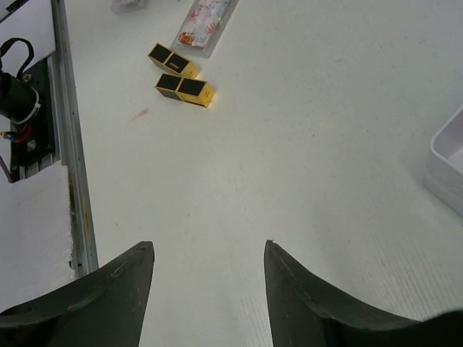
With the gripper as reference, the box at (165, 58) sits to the left.
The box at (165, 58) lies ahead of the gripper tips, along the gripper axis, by 353 mm.
